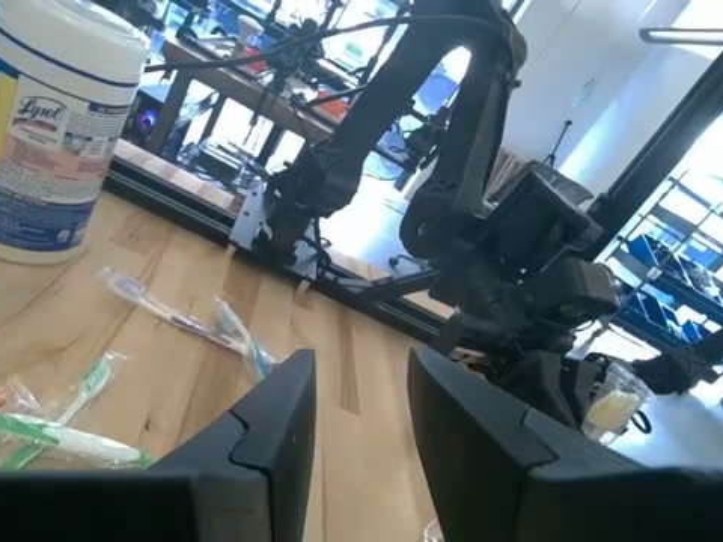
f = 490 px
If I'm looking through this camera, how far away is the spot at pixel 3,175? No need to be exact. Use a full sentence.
The scene depth at the spot at pixel 3,175 is 36 cm.
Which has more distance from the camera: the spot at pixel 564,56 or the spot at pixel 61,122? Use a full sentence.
From the camera's viewpoint, the farther of the spot at pixel 61,122 and the spot at pixel 564,56 is the spot at pixel 564,56.
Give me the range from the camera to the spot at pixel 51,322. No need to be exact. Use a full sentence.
In camera coordinates, the spot at pixel 51,322 has a depth of 37 cm.
